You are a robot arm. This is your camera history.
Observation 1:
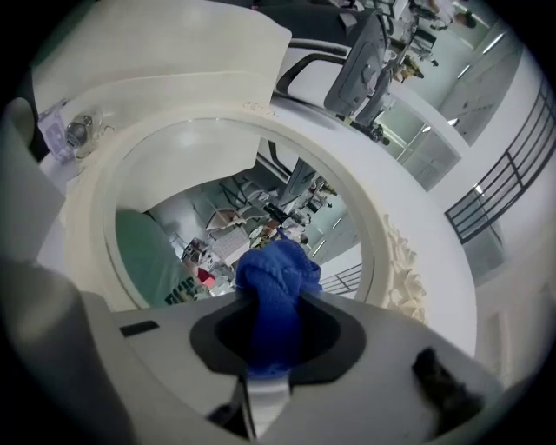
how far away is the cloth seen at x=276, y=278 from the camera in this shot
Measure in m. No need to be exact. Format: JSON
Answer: {"value_m": 0.09}
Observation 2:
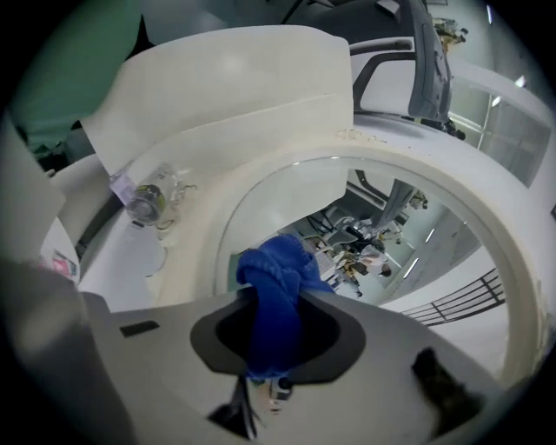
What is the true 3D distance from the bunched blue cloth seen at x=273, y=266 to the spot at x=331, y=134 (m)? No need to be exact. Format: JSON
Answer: {"value_m": 0.49}
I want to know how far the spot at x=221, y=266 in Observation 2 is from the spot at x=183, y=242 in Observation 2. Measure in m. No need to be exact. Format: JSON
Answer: {"value_m": 0.06}
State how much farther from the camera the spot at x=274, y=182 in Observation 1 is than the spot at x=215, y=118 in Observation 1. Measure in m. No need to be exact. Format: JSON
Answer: {"value_m": 0.80}
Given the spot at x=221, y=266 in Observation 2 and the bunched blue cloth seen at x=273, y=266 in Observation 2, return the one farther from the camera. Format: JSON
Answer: {"value": "spot at x=221, y=266 in Observation 2"}
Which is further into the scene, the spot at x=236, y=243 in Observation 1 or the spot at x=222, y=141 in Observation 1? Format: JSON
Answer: {"value": "spot at x=236, y=243 in Observation 1"}
